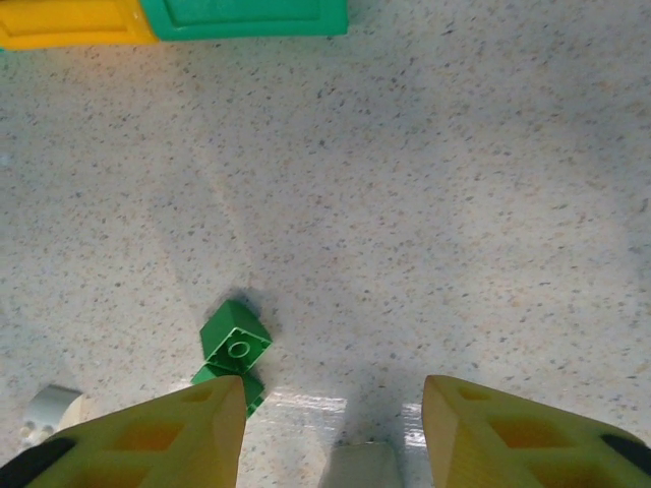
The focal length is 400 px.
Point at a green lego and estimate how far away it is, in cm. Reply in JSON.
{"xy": [236, 340], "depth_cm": 24.8}
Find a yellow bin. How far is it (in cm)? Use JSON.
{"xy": [33, 24], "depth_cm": 25.5}
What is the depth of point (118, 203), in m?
0.290
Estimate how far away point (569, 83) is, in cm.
22.9
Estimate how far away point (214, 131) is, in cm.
27.4
